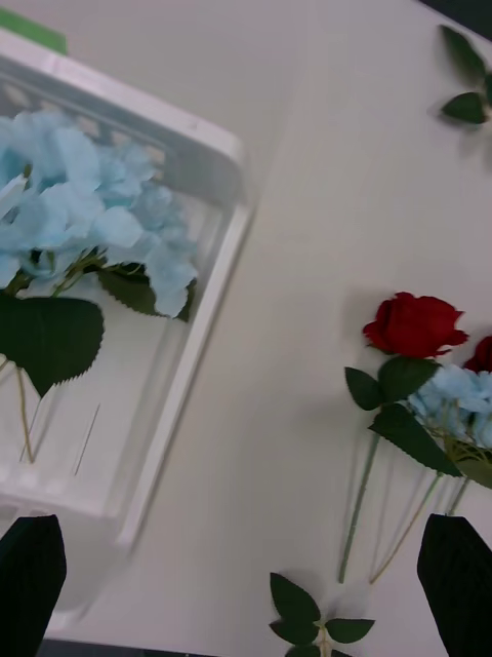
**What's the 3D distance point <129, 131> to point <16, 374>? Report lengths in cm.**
about 23.2 centimetres

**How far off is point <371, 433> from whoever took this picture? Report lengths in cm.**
about 44.8 centimetres

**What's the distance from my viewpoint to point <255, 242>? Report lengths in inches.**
about 15.6 inches

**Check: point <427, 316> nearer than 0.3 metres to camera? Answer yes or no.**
no

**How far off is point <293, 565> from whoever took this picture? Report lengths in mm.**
about 450 millimetres

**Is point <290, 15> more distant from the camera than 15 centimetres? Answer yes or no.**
yes

